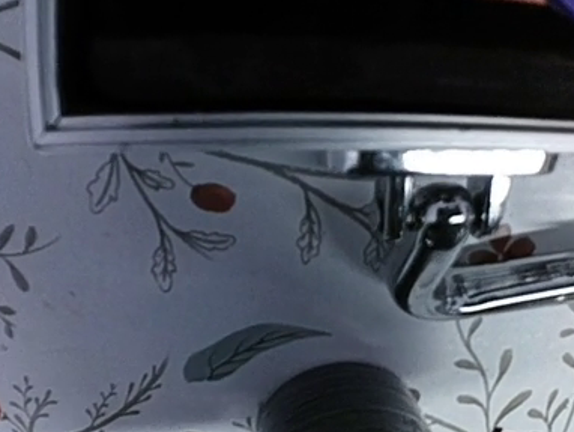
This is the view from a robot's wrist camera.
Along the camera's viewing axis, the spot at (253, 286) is 4.0 inches out.
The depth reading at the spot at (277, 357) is 4.2 inches.
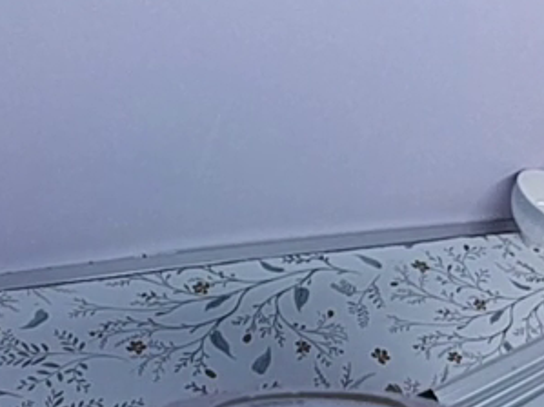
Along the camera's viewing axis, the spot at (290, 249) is 24.9 inches out.
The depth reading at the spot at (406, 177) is 26.4 inches.
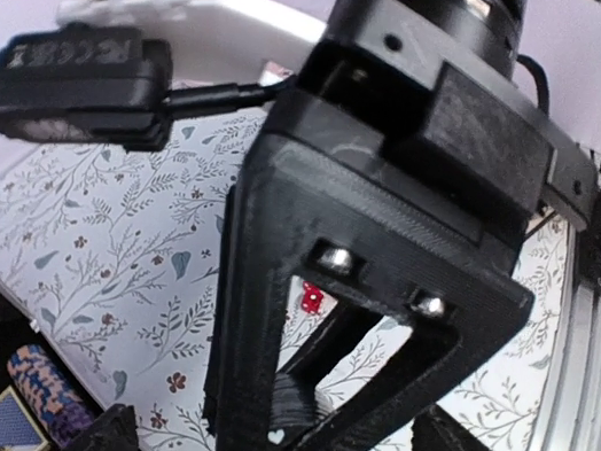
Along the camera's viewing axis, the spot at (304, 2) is 25.5 inches out.
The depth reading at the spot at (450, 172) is 2.7 inches.
